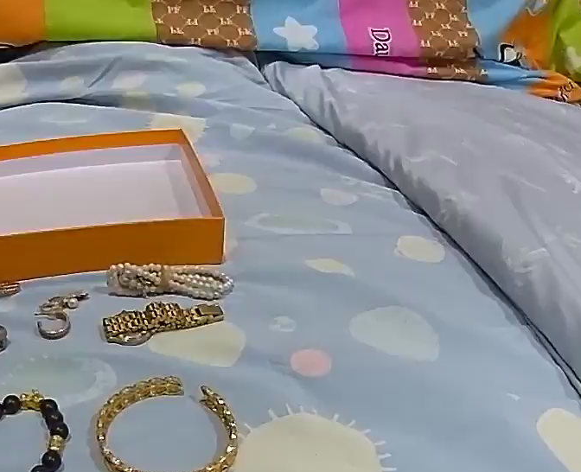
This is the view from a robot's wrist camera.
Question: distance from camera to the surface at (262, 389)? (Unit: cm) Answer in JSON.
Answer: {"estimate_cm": 23.4}

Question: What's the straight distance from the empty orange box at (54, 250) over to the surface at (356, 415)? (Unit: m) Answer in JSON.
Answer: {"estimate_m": 0.191}

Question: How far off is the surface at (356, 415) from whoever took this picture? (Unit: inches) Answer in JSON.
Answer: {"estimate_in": 8.9}

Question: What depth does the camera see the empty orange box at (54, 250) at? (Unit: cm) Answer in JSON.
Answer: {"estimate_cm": 28.8}

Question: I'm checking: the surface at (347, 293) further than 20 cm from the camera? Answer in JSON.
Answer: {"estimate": true}

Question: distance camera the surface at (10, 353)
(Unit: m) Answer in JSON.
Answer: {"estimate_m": 0.236}

